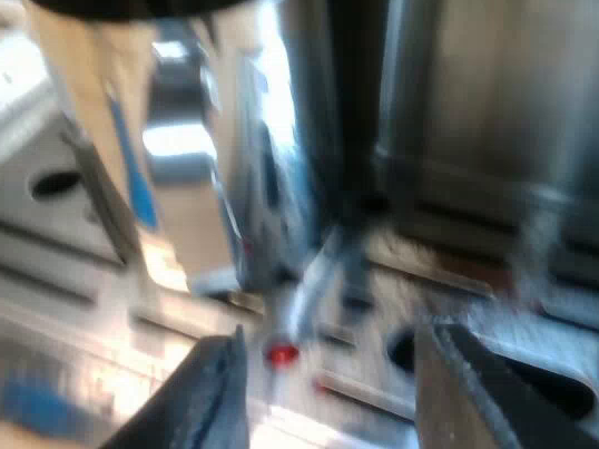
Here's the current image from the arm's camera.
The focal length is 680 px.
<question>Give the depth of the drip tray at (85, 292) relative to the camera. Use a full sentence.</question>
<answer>The distance from the camera to the drip tray at (85, 292) is 21.5 cm.</answer>
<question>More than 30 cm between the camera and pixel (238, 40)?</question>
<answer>no</answer>
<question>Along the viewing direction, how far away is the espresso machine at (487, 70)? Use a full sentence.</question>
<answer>The distance between the lens and the espresso machine at (487, 70) is 21.5 cm.</answer>
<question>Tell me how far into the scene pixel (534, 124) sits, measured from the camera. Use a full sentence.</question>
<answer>The distance from the camera to pixel (534, 124) is 22.0 cm.</answer>
